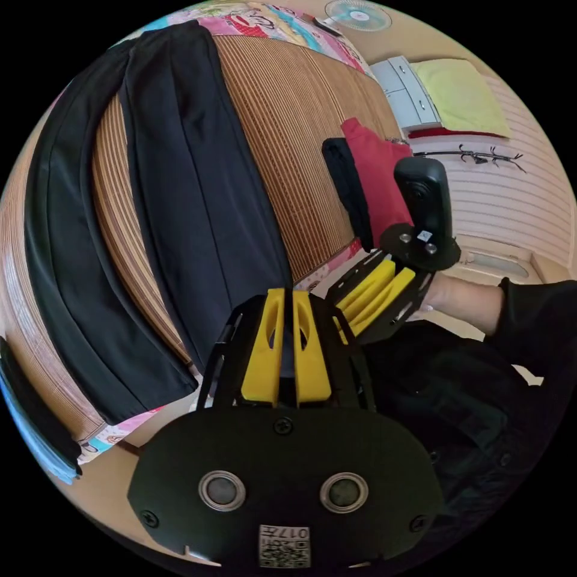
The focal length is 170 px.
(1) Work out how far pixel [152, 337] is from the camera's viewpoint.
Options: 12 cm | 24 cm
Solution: 24 cm
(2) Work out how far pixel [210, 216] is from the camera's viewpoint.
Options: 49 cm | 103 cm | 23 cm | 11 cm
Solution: 23 cm
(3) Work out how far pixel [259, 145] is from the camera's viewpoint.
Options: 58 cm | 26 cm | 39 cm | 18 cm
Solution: 26 cm
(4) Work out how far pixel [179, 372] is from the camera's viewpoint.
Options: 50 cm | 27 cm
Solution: 27 cm
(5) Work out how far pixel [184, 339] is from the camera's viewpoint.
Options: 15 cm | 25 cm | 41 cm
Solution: 25 cm
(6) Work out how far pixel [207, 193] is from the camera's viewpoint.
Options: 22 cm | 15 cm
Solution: 22 cm
